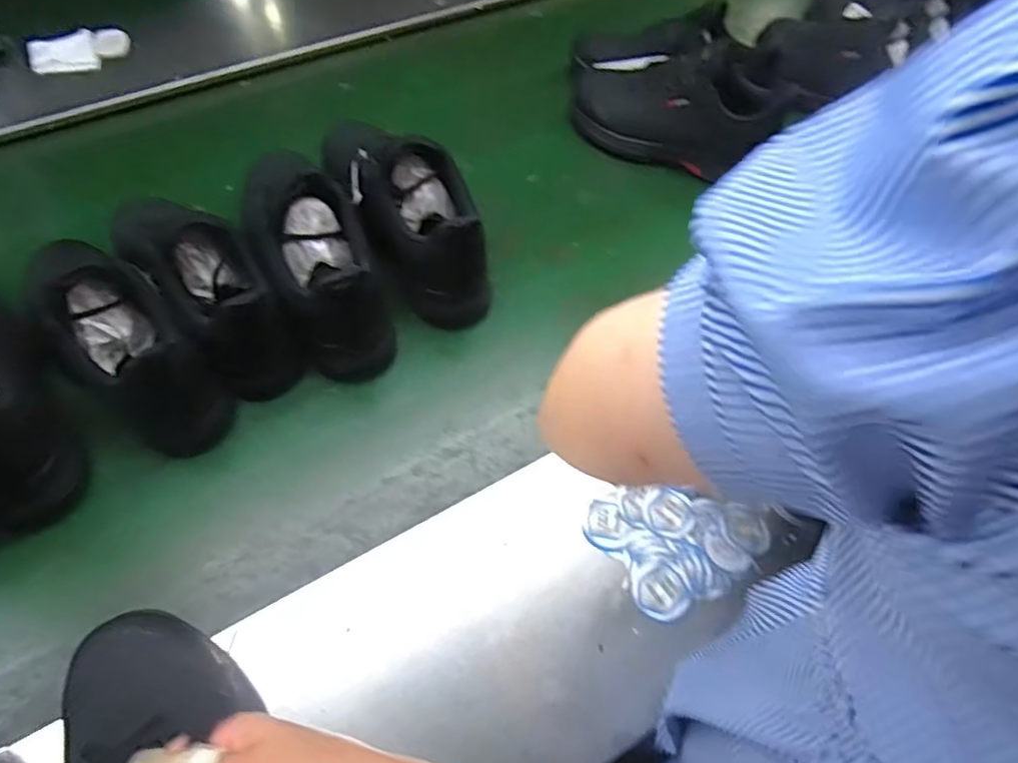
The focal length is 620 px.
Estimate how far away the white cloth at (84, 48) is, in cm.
92.5
